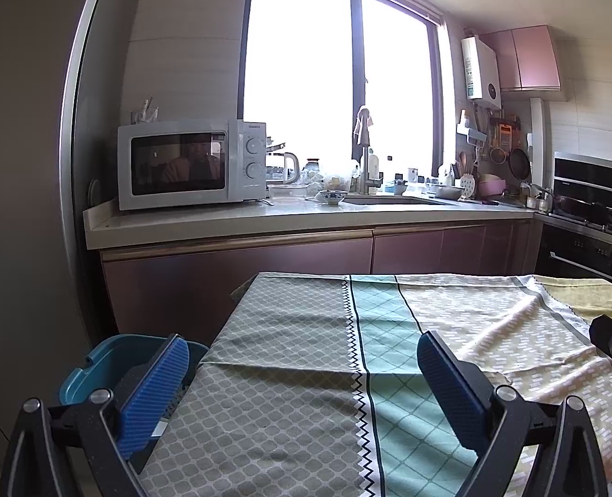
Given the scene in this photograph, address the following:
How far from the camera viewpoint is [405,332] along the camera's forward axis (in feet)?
1.086

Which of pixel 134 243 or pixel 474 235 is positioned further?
pixel 474 235

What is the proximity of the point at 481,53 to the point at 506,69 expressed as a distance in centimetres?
30.0

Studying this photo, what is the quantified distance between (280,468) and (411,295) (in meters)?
0.349

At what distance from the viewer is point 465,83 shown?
157.6 centimetres

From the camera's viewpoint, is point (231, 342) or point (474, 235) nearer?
point (231, 342)

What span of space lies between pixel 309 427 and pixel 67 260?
51.2 centimetres

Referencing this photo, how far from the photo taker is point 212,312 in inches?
25.32

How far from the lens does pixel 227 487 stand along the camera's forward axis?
12.9 centimetres

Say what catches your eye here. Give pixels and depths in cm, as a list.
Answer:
- microwave (187, 169): 71.9 cm
- patterned cloth (299, 399): 22.1 cm
- blue bin (114, 367): 33.4 cm
- counter (253, 220): 63.7 cm

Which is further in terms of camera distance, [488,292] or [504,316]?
[488,292]

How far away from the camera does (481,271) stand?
45.30 inches

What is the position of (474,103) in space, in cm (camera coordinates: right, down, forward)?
(123.8, -106.7, 162.6)

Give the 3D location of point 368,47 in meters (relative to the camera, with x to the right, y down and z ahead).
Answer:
(0.375, -1.204, 1.367)

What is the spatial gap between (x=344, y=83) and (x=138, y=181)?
1202 millimetres

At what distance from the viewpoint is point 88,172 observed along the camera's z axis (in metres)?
0.525

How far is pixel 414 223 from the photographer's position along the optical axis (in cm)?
86.4

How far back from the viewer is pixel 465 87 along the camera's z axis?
158.0cm
